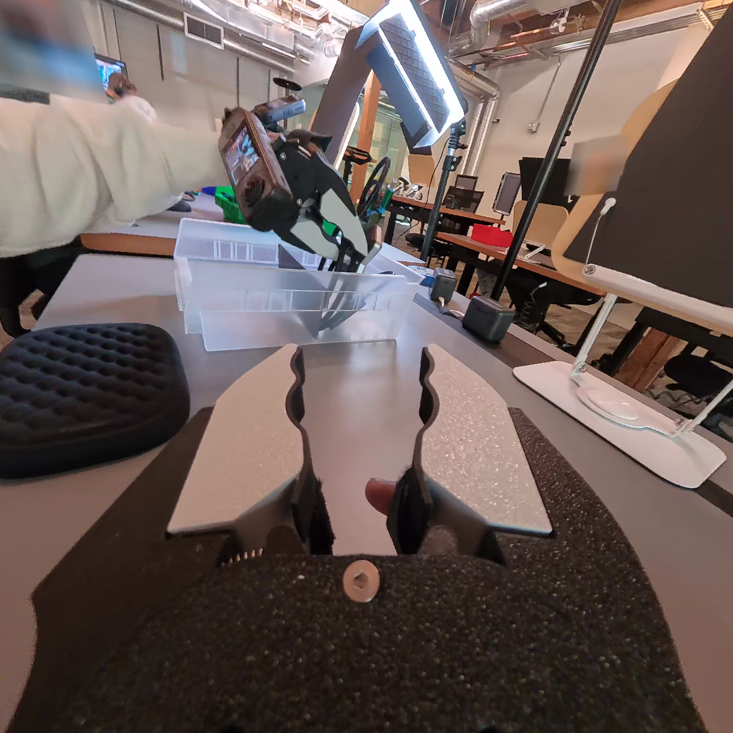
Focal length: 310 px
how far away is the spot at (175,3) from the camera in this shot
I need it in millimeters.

Its depth is about 4529 millimeters.

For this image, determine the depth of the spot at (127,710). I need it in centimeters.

3.8 centimeters or so.

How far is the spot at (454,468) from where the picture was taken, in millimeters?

Roughly 74 millimeters.

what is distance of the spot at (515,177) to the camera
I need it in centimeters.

It's 267.9 centimeters away.

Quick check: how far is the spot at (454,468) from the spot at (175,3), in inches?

It comes to 293.9 inches.

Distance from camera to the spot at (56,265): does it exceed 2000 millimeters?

no

